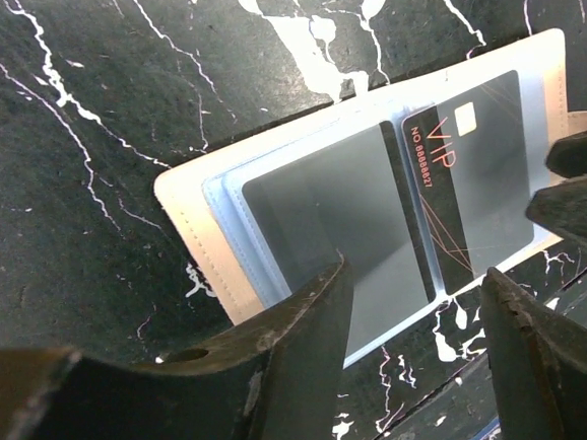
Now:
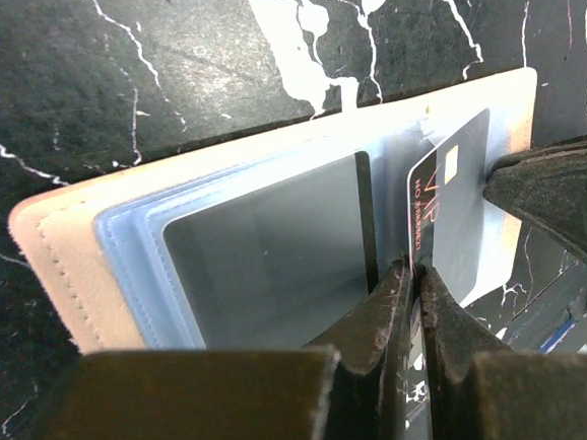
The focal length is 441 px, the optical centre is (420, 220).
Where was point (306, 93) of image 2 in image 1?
[324, 88]
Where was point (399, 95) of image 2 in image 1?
[405, 78]
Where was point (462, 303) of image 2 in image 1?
[498, 267]
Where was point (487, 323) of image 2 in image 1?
[533, 290]
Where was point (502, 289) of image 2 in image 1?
[543, 256]
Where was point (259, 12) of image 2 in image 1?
[280, 30]
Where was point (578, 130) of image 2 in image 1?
out of view
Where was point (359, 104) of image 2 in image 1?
[369, 89]
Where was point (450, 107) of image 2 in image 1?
[456, 88]
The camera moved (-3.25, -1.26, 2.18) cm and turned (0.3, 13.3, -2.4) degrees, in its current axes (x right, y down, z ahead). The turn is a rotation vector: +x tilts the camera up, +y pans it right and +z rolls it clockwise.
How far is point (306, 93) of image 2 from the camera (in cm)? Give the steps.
In image 1: (324, 88)
Lens distortion: small
Corrected for the turn = (324, 88) rotated by (-0.3, -13.3, 2.4) degrees = (215, 73)
Parallax in x = 215 − 306 = -91 px
Pixels from centre = 215 − 420 = -205 px
Depth = (focal length × move right − pixels from centre × move ahead) / parallax = (441 × (-3.25) − (-205) × 2.18) / (-91) = (-1433.25 − (-446.9)) / (-91) = -986.35 / (-91) = 10.8 cm
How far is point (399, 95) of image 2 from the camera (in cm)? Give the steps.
In image 1: (405, 78)
Lens distortion: small
Corrected for the turn = (405, 78) rotated by (-0.3, -13.3, 2.4) degrees = (306, 73)
Parallax in x = 306 − 399 = -93 px
Pixels from centre = 306 − 420 = -114 px
Depth = (focal length × move right − pixels from centre × move ahead) / parallax = (441 × (-3.25) − (-114) × 2.18) / (-93) = (-1433.25 − (-248.52)) / (-93) = -1184.73 / (-93) = 12.7 cm
